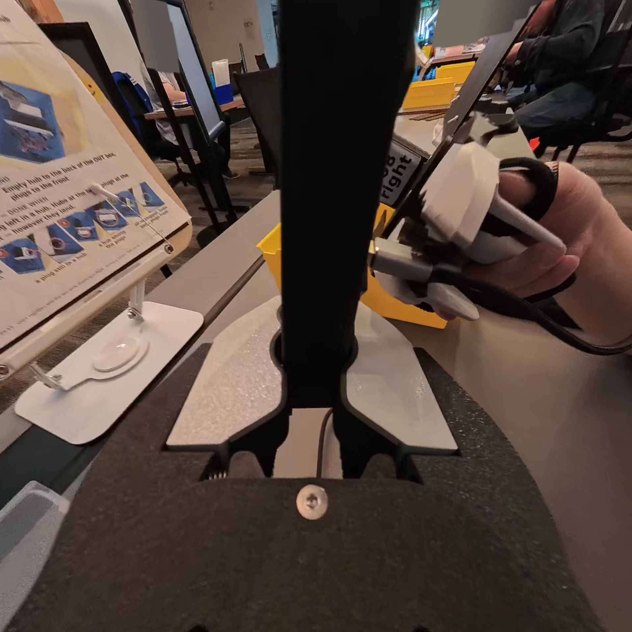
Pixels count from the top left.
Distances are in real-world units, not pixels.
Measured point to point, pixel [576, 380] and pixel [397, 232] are 314 mm apart.
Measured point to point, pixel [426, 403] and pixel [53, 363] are 1961 mm apart.
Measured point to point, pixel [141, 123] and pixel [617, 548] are 3694 mm apart.
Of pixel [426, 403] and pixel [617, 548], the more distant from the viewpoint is pixel [617, 548].
